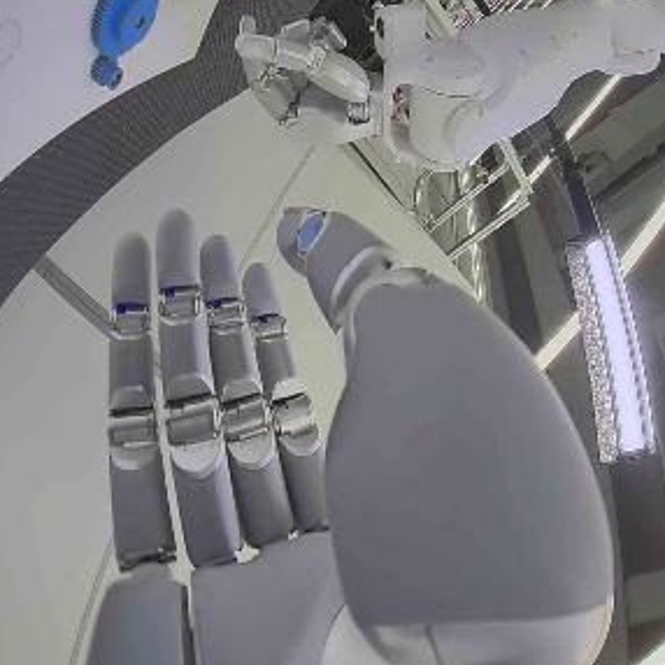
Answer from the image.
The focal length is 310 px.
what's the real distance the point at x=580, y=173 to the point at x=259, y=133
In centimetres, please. ~118.0cm
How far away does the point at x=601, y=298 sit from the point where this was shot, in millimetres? ~501mm
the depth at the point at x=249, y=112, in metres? ~1.213m
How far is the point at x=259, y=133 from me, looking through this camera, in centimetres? ~124.2cm
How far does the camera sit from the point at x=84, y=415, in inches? ~37.1in
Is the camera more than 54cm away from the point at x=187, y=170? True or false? true
